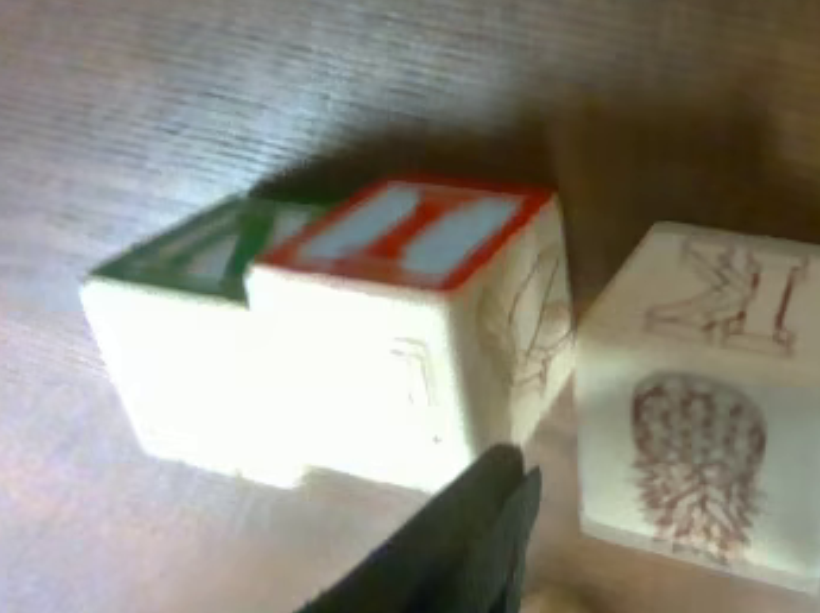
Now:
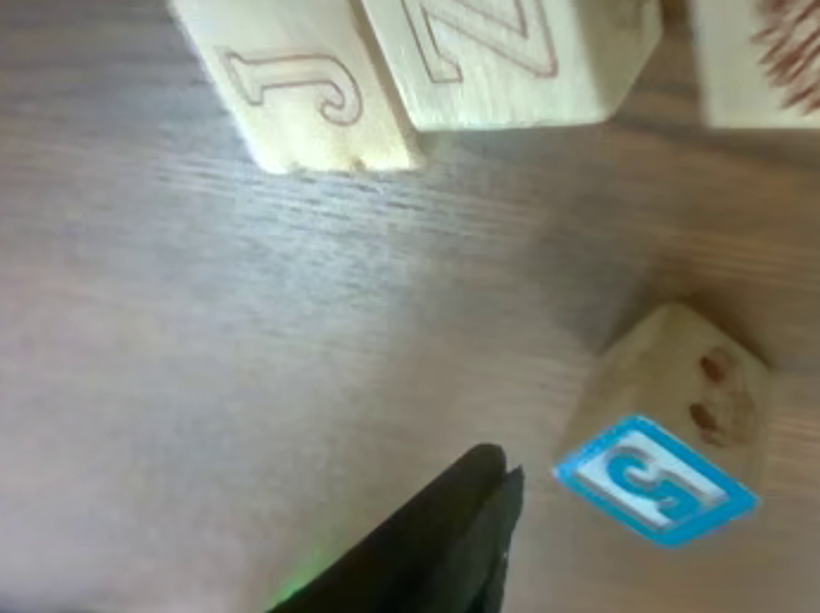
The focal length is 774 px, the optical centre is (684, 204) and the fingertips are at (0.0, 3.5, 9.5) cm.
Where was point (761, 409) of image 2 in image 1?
out of view
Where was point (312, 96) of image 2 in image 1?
[207, 410]
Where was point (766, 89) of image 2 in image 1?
[638, 506]
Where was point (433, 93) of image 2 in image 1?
[324, 438]
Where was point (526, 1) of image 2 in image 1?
[420, 387]
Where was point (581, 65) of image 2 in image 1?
[466, 448]
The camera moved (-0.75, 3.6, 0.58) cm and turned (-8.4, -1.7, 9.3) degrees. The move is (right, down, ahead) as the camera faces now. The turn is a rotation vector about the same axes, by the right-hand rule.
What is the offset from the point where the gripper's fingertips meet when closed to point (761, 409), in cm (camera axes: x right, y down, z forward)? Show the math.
Same point in image 1: out of view, so can't triangulate
Depth by eye ≈ 15.1 cm
Right of the camera = (x − centre x) × depth / focal length = (761 − 684) × 15.1 / 774 = 1.5 cm
Down from the camera = (y − centre y) × depth / focal length = (409 − 204) × 15.1 / 774 = 4.0 cm
From the fingertips = (right, down, depth) − fingertips = (1.5, 4.0, 15.1) − (0.0, 3.5, 9.5) = (1.5, 0.5, 5.6) cm
Would the fingertips close on that exact spot? no
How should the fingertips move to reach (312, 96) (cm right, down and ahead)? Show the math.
Same point in image 1: (207, 410)
Lens distortion: small
With the camera's turn undone = (207, 410) rotated by (8.4, 1.7, -9.3) degrees = (282, 358)
Parallax in y = 358 − 96 = 262 px
Pixels from centre = 358 − 204 = 154 px
Depth = (focal length × move down − pixels from centre × move ahead) / parallax = (774 × 3.6 − 154 × 0.58) / 262 = (2786.4 − 89.32) / 262 = 2697.08 / 262 = 10.3 cm
Right of the camera = (x − centre x) × depth / focal length = (312 − 684) × 10.3 / 774 = -5.0 cm
Down from the camera = (y − centre y) × depth / focal length = (96 − 204) × 10.3 / 774 = -1.4 cm
From the fingertips = (right, down, depth) − fingertips = (-5.0, -1.4, 10.3) − (0.0, 3.5, 9.5) = (-5.0, -4.9, 0.8) cm
Would the fingertips close on that exact spot? no
